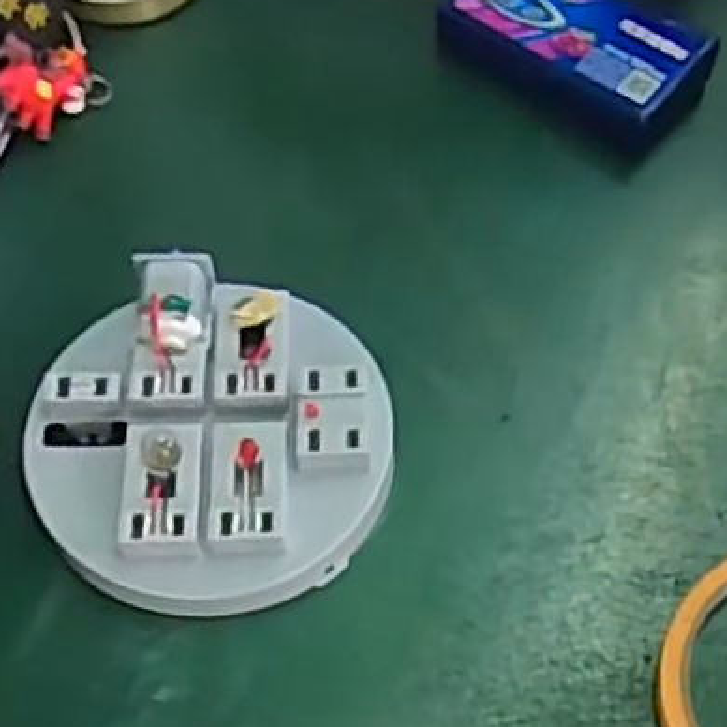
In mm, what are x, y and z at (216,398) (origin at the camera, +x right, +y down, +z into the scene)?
(-43, 10, 340)

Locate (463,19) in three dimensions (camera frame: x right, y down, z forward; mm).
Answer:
(37, -123, 426)

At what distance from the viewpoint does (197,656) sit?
31.8 cm

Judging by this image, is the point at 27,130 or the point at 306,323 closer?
the point at 306,323

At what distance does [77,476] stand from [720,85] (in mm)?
280

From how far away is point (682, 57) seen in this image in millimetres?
409

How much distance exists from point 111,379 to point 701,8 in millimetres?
282

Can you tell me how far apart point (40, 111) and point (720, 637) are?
28.3 cm

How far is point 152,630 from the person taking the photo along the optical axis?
0.322 meters

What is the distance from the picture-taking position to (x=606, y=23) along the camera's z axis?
1.376ft

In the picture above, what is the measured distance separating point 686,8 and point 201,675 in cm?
32.3

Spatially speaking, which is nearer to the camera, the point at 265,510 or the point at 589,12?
the point at 265,510

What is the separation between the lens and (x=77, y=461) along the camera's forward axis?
1.103 feet

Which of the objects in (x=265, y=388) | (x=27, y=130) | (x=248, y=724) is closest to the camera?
(x=248, y=724)

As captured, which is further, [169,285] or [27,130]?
[27,130]

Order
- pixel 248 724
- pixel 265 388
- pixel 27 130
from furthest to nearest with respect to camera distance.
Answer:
pixel 27 130 → pixel 265 388 → pixel 248 724

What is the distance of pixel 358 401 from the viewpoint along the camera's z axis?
0.335 metres

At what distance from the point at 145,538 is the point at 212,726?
53 mm

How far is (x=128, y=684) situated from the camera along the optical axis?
31.4cm

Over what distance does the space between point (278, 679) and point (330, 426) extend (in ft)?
0.237

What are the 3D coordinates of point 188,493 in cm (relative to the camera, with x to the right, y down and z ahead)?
(-4.8, 3.6, 32.2)

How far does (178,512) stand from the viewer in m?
0.318

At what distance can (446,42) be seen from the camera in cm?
44.1
